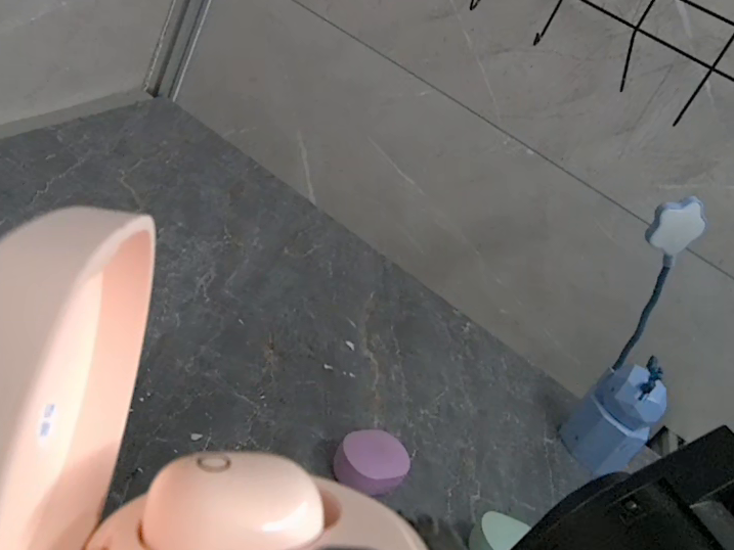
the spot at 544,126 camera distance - 78.4 cm
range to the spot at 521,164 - 80.8 cm
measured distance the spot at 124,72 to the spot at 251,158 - 19.5 cm
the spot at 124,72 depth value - 82.6 cm
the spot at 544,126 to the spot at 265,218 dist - 32.3 cm
